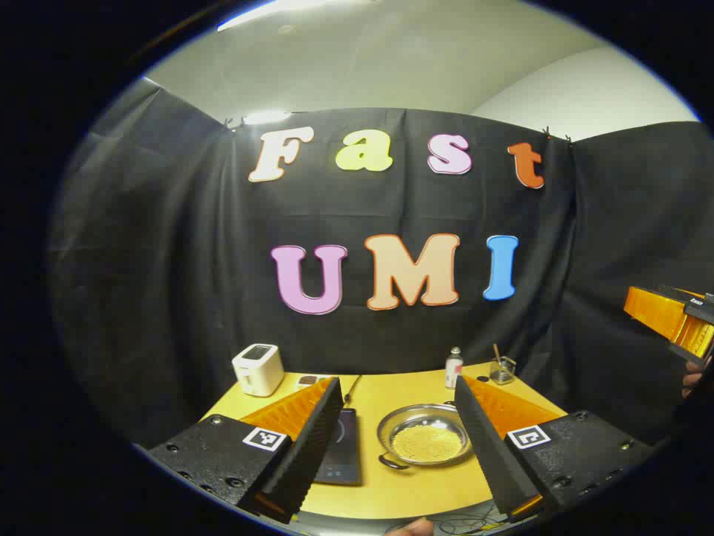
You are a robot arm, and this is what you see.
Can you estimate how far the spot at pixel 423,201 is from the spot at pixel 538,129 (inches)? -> Roughly 39.8 inches in a straight line.
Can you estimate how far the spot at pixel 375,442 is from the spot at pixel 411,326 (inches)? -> Roughly 20.2 inches in a straight line.
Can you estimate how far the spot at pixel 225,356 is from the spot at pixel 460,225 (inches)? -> Roughly 45.5 inches in a straight line.
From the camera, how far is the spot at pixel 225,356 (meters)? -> That's 0.873 meters.
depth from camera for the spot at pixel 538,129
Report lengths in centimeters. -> That's 84.5 centimeters.
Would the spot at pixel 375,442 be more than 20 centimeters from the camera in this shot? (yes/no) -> yes
